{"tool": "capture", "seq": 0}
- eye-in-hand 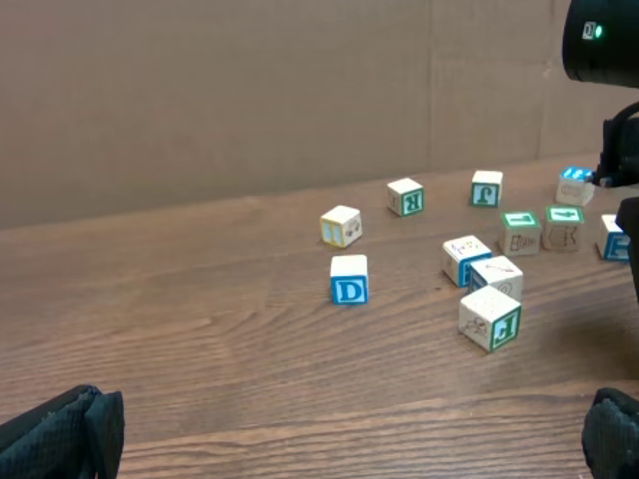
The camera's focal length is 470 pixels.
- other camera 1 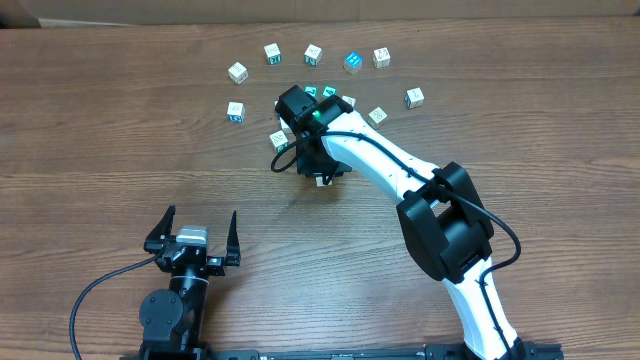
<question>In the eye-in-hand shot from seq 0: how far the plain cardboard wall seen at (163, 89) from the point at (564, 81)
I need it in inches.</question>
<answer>My estimate is 19.6 inches.</answer>
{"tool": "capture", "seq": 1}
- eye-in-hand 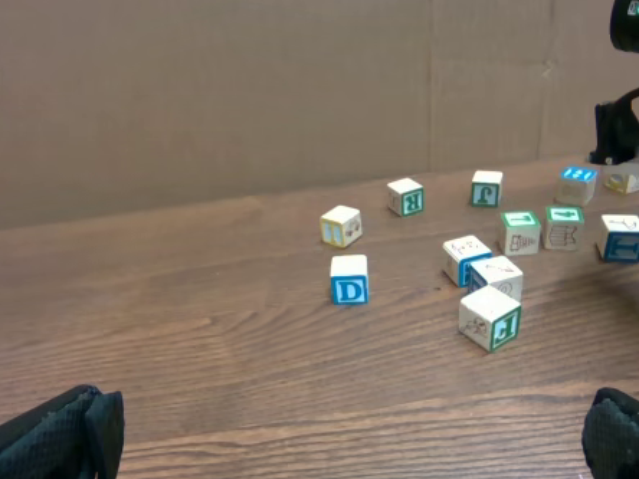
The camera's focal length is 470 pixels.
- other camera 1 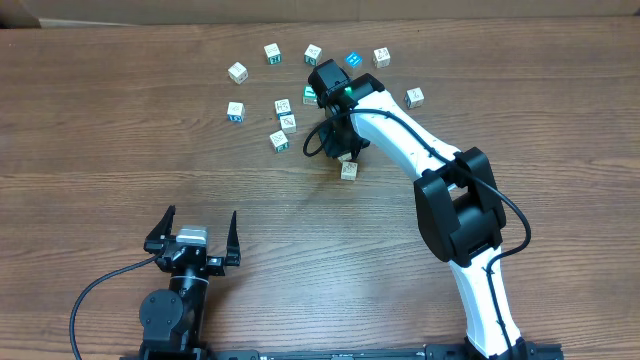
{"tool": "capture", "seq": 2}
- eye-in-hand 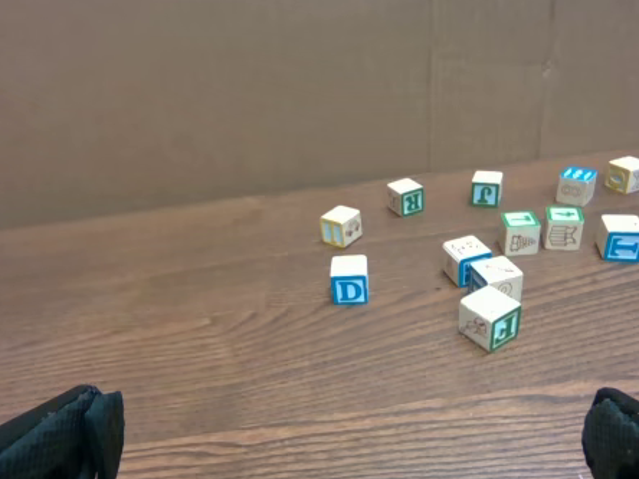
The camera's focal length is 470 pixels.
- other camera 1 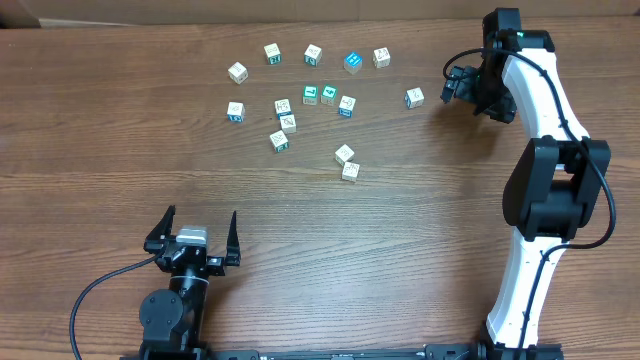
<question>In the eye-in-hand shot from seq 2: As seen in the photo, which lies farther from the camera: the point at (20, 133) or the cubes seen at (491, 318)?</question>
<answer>The farther one is the point at (20, 133).</answer>
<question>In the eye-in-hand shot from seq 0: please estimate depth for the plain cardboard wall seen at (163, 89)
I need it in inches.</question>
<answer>It's about 22.9 inches away.</answer>
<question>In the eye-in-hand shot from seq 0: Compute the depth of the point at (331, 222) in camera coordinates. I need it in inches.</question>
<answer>Estimated at 18.4 inches.</answer>
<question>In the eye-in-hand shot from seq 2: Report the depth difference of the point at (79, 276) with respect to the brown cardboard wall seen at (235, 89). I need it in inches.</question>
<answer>Looks like -3.3 inches.</answer>
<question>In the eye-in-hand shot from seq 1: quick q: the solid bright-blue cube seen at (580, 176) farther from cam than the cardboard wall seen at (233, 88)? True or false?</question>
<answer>false</answer>
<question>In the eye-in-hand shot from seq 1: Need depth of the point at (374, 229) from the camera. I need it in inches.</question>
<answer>Depth: 20.0 inches.</answer>
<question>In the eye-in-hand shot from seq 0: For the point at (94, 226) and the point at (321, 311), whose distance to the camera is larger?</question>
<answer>The point at (94, 226) is the more distant one.</answer>
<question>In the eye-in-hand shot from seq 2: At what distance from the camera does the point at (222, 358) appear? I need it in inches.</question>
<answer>Approximately 14.1 inches.</answer>
